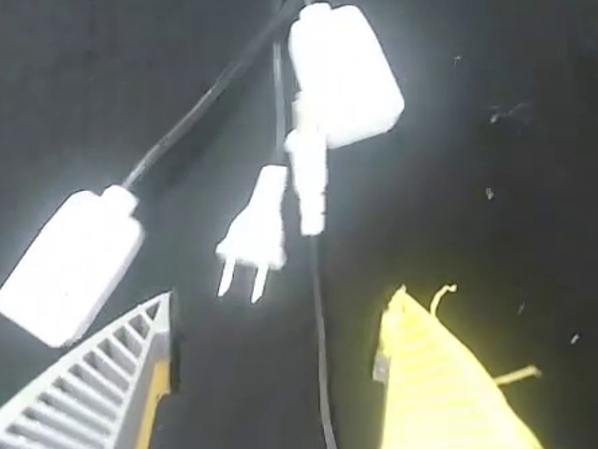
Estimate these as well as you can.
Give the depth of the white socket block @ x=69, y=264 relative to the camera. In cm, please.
around 20 cm
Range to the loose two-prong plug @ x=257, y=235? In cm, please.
around 22 cm
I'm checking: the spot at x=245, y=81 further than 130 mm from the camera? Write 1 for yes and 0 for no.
1
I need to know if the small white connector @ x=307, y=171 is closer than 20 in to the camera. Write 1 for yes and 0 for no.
1
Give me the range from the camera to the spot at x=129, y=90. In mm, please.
around 236 mm
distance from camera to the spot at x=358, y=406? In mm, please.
around 225 mm
